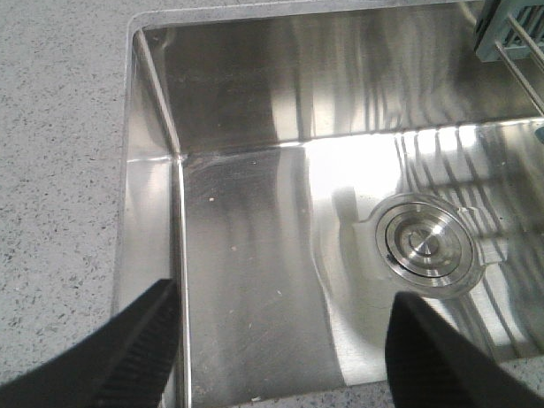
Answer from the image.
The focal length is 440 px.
depth offset the surface at <493, 133> relative to the round drain at pixel <425, 242>:
8.1cm
far object the surface at <49, 45> vs the surface at <269, 282>:
The surface at <269, 282>
true distance the surface at <49, 45> to the round drain at pixel <425, 242>:
43.7cm
the surface at <214, 78> vs the surface at <386, 157> closest:
The surface at <214, 78>
